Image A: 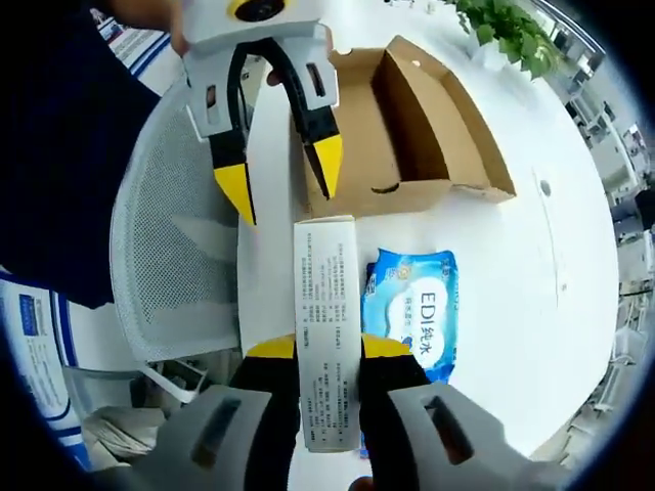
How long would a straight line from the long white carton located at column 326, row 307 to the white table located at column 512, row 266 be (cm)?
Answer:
33.4 cm
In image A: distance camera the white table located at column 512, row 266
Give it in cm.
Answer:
24.8 cm
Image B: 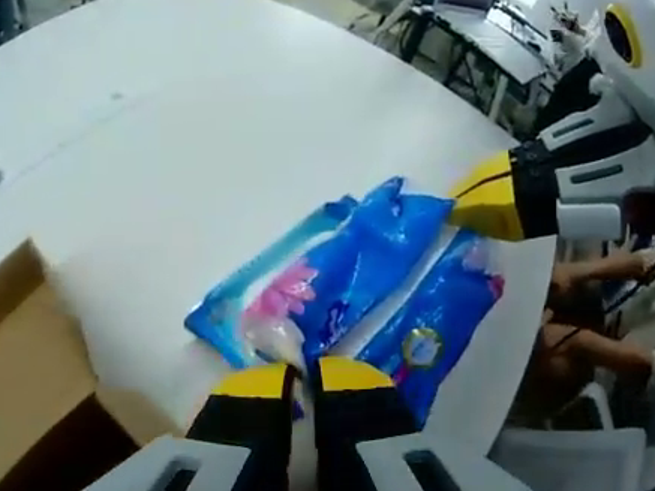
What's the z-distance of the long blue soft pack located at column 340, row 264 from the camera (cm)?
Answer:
12.9 cm
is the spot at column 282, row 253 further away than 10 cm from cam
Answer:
Yes
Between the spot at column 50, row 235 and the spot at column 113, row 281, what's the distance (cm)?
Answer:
9.5 cm
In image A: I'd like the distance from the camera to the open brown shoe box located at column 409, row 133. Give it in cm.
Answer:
26.7 cm
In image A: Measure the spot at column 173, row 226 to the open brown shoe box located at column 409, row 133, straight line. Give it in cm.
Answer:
35.2 cm
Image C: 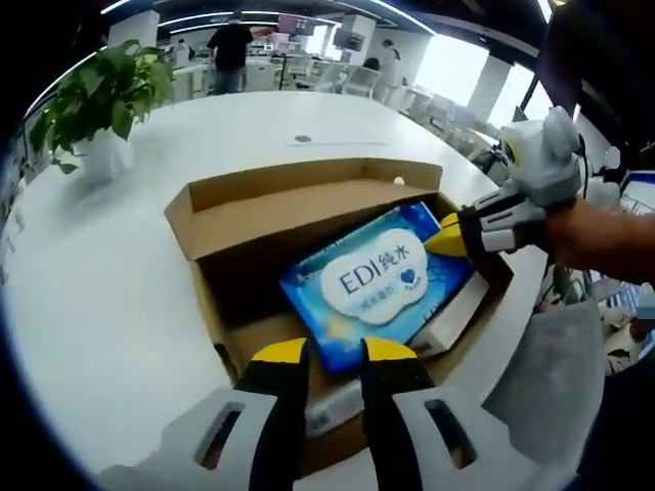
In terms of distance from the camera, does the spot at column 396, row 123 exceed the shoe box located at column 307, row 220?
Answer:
Yes
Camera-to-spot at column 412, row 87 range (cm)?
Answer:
365.1 cm
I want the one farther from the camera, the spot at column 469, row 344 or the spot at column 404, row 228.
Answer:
The spot at column 404, row 228
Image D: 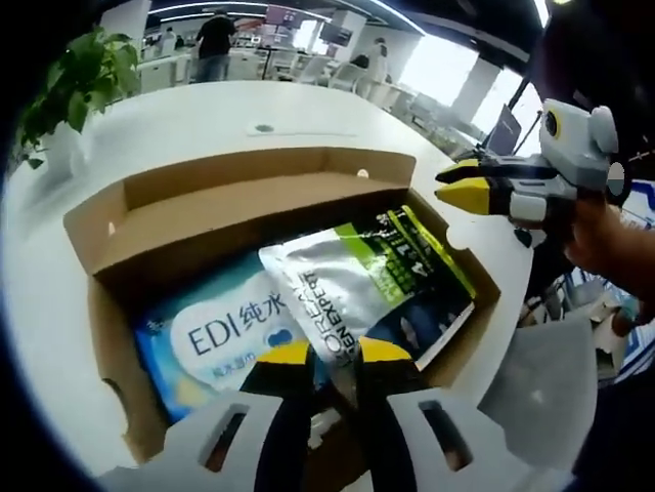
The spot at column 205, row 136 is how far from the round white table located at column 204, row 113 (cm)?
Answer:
14.9 cm
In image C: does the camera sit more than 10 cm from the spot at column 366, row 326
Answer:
Yes
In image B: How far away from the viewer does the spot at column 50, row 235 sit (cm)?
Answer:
21.9 cm
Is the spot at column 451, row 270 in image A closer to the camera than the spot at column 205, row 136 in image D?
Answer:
Yes
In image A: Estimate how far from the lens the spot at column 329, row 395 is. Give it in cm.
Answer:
7.9 cm
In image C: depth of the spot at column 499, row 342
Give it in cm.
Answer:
23.1 cm
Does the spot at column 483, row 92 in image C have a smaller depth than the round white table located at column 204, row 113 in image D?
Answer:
No
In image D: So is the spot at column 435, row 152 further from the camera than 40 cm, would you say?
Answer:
Yes
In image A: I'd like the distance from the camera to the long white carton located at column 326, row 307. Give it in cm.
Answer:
8.9 cm
